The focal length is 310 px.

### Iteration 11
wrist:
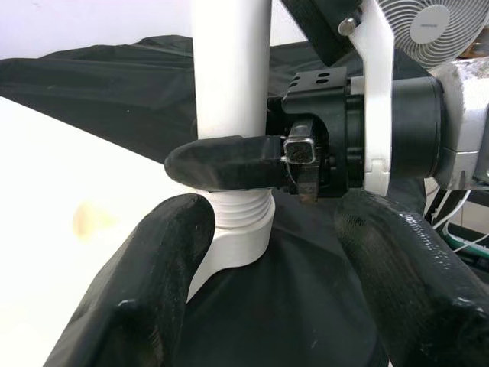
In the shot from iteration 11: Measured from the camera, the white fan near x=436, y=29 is 56.7 cm away.

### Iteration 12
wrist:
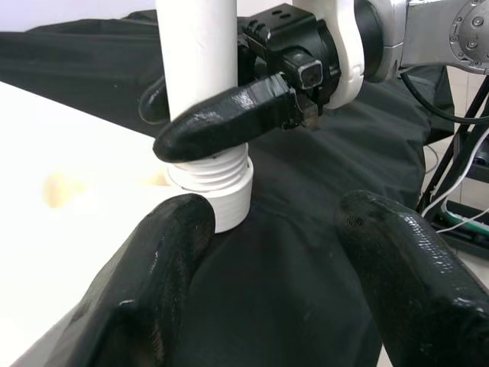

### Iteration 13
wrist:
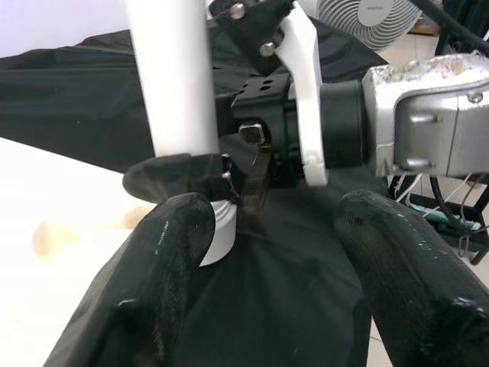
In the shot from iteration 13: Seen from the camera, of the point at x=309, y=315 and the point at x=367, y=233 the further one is the point at x=309, y=315.
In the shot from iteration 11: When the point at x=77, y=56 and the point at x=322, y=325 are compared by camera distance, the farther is the point at x=77, y=56.
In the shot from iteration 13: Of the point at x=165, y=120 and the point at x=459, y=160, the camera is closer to the point at x=459, y=160.
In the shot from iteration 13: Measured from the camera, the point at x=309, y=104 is 14.6 cm away.
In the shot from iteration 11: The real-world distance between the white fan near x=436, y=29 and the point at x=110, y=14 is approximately 58.0 cm.
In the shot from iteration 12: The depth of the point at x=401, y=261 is 6.4 cm.
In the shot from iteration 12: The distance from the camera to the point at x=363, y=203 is 8.7 cm.
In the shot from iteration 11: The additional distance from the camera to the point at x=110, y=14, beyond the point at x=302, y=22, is 38.5 cm.
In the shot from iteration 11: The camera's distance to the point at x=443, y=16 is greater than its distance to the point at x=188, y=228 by 46.9 cm.
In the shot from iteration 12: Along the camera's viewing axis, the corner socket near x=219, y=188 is 16.8 cm out.
